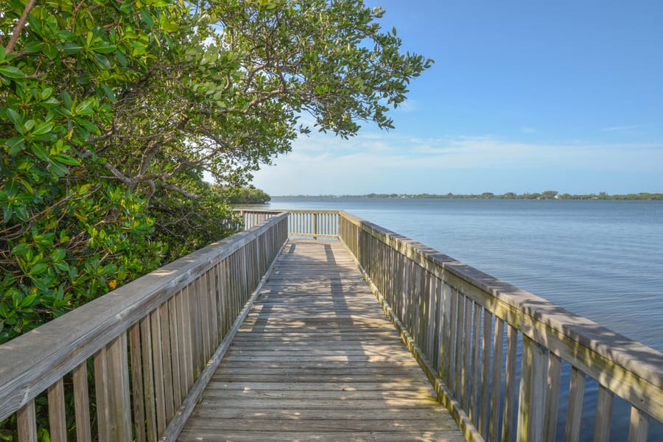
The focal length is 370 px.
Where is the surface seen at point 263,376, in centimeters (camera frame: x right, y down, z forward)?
(-56, 129, 310)

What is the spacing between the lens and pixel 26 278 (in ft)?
8.69

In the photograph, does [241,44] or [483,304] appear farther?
[241,44]

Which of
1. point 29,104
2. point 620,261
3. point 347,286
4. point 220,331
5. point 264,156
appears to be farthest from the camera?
point 620,261

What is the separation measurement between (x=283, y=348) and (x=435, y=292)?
66.0 inches

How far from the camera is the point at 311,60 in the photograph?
14.2 ft

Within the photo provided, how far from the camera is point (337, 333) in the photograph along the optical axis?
4.11 meters

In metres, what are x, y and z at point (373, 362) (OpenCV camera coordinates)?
(0.38, 1.27, 3.35)

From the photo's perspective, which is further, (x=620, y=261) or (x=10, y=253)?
(x=620, y=261)

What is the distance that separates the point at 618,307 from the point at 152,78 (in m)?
12.3

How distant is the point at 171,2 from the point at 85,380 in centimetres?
192

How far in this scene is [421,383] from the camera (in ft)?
9.68

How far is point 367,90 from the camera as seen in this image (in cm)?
455

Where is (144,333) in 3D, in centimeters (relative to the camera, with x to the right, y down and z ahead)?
(-92, 56, 185)

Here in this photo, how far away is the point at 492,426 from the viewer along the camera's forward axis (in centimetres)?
200

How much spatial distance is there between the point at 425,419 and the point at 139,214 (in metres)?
2.82

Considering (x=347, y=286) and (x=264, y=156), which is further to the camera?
(x=264, y=156)

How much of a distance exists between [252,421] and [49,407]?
5.02ft

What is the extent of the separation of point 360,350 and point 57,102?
3.06m

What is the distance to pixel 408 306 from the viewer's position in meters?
3.70

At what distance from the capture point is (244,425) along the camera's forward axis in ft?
7.95

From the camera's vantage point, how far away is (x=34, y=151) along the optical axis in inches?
63.1

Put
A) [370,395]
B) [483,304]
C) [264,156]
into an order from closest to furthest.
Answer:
[483,304] < [370,395] < [264,156]
